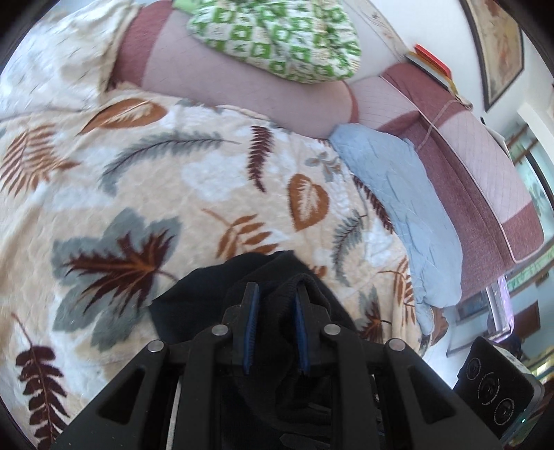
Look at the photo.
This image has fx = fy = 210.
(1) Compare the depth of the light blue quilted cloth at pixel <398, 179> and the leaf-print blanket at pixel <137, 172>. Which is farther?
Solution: the light blue quilted cloth
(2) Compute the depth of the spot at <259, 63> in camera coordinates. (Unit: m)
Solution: approximately 0.357m
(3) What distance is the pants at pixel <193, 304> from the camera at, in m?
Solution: approximately 0.161m
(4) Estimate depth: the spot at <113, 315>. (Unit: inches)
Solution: approximately 5.2in
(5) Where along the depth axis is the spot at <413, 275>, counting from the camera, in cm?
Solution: approximately 41.3cm
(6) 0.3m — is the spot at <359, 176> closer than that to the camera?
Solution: no
